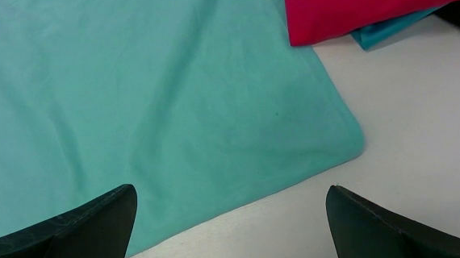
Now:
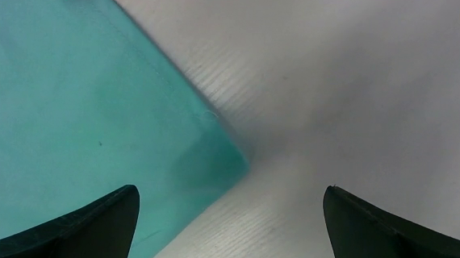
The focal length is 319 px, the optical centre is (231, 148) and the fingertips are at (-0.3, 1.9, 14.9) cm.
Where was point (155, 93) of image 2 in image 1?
[320, 99]
